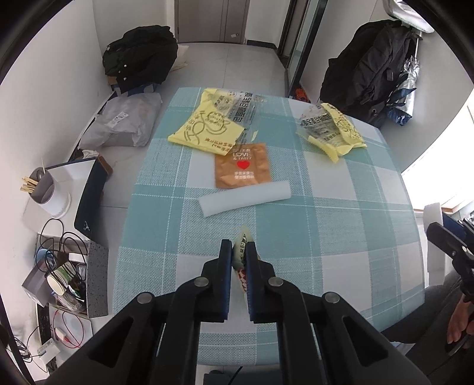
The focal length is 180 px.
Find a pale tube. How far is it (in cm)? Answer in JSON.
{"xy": [255, 194], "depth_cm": 18.6}
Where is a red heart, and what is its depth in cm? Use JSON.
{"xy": [242, 165], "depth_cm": 20.7}
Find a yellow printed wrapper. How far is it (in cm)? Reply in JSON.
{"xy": [208, 130], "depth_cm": 21.1}
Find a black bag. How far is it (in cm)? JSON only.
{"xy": [359, 82], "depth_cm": 33.4}
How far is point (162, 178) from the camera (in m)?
0.192
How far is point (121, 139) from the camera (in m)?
0.663
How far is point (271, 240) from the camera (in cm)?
17.8
